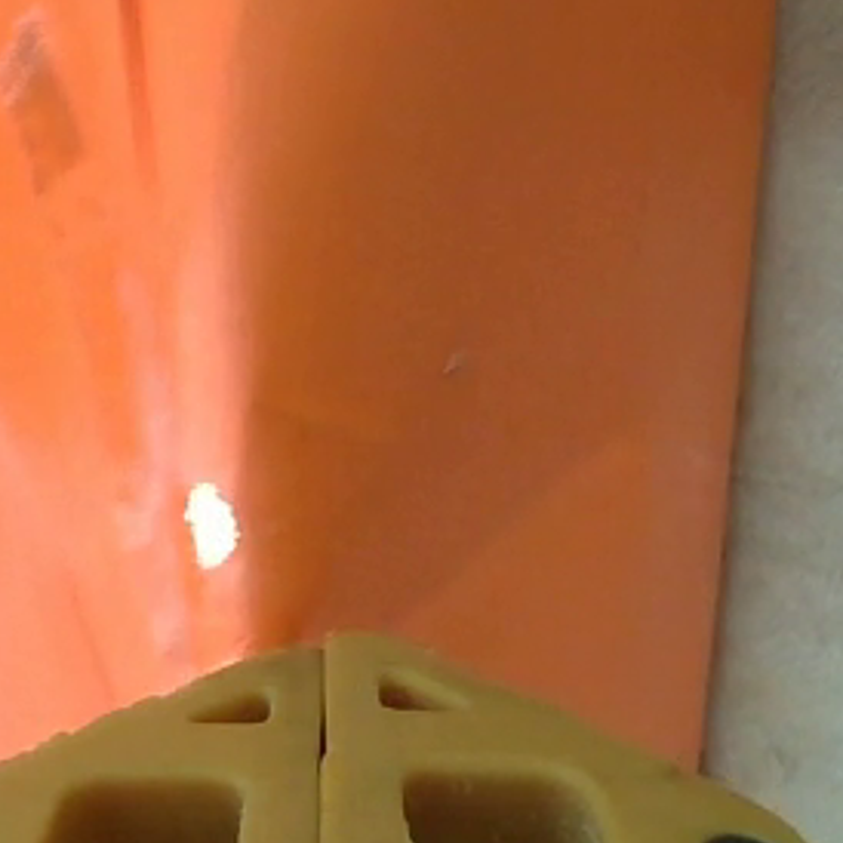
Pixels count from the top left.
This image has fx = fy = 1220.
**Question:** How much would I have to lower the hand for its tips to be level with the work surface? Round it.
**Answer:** 6 centimeters

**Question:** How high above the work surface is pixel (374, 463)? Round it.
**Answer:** 5 centimeters

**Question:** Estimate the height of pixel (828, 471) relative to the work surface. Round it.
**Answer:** 0 centimeters

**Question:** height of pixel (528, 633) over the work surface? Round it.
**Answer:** 4 centimeters

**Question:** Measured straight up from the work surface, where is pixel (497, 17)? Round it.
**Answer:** 4 centimeters

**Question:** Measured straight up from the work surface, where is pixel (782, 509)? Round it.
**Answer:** 0 centimeters

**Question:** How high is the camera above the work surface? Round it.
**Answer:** 11 centimeters

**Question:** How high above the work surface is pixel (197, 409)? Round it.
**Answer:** 7 centimeters

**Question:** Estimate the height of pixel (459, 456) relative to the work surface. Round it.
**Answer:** 5 centimeters

